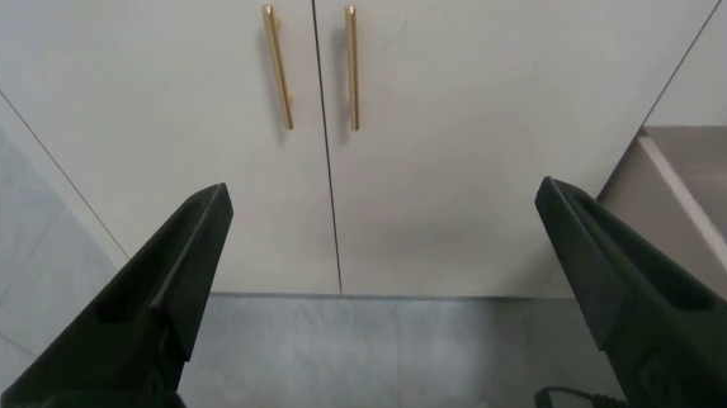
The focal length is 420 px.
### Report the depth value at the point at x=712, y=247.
445mm

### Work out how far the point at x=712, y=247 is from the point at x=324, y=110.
456mm

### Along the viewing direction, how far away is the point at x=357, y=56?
430mm

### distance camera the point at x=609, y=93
491mm

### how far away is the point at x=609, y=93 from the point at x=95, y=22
572mm

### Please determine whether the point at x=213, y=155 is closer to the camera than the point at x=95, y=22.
No

